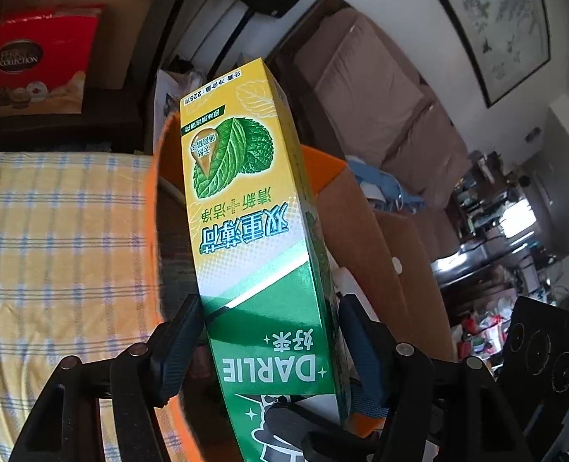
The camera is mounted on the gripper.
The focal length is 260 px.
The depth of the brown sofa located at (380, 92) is 33 in.
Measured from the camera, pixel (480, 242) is 108 in away.
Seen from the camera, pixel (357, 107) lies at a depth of 32 in.
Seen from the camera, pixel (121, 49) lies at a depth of 15 in.
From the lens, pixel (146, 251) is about 9 in away.
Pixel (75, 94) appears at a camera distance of 13 in.
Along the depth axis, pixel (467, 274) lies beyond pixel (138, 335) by 82 in.
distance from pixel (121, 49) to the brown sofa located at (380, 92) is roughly 34 in
